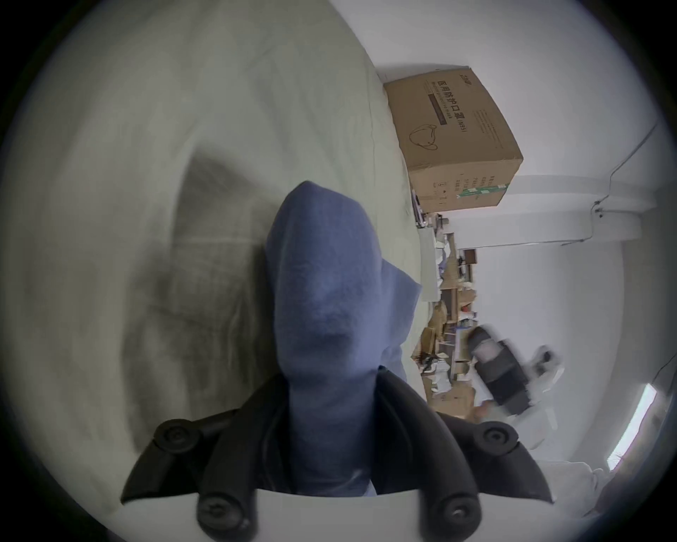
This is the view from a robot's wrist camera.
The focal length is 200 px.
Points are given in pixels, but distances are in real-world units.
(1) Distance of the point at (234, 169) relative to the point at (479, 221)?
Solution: Approximately 3227mm
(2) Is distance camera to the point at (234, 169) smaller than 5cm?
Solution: No
